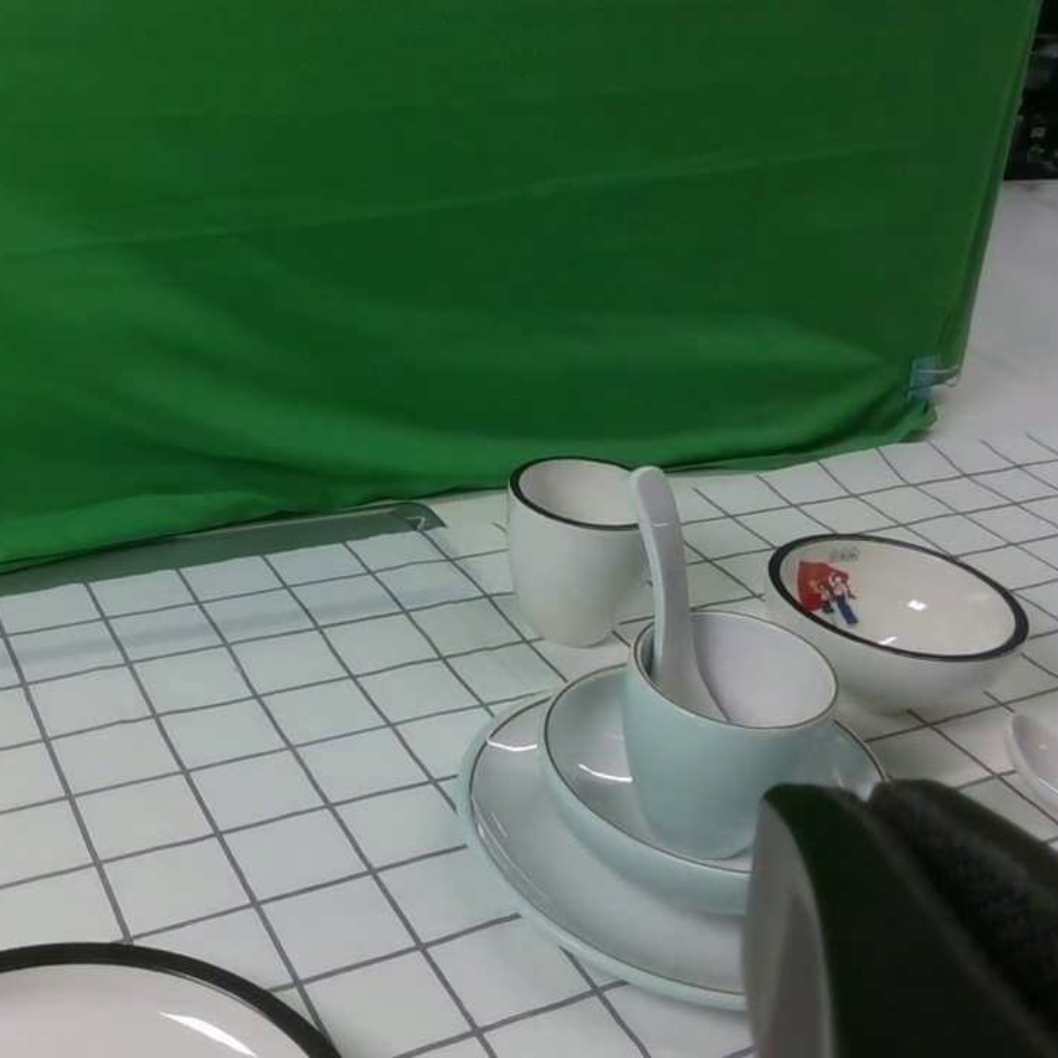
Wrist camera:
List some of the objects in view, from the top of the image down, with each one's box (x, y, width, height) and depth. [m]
white spoon: [627, 466, 97, 251]; 0.501 m
light blue cup: [623, 611, 215, 249]; 0.473 m
light blue bowl: [539, 667, 347, 248]; 0.522 m
light blue plate: [456, 701, 288, 309]; 0.511 m

